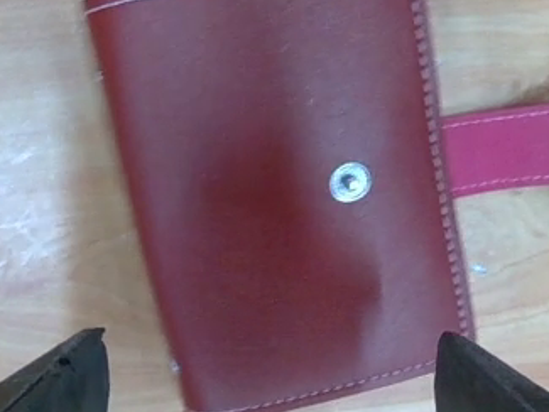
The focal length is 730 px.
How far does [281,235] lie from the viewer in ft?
0.561

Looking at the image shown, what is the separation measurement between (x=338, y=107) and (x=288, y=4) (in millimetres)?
25

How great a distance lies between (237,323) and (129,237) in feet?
0.117

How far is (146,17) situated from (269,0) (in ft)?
0.088

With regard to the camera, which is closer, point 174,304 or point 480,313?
point 174,304

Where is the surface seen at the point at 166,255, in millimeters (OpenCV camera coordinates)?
(-25, 12, 170)

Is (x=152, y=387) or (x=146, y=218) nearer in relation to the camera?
(x=146, y=218)

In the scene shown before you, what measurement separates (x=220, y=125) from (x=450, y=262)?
0.215ft

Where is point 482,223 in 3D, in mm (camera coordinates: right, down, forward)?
(56, 5, 196)

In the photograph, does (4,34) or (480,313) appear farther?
(480,313)

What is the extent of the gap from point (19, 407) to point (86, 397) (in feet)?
0.099

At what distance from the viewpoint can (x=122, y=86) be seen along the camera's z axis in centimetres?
16.2

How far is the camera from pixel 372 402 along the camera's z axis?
0.659 ft

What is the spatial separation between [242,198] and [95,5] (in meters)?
0.052

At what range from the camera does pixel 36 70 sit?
0.174 m

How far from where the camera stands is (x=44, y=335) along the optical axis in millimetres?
185

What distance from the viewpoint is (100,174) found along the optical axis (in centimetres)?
18.0

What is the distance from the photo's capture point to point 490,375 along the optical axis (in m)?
0.114

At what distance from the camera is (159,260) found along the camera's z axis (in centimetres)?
17.0

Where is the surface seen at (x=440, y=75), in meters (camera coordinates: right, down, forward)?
(0.042, -0.033, 0.188)

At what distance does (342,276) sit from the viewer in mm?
175
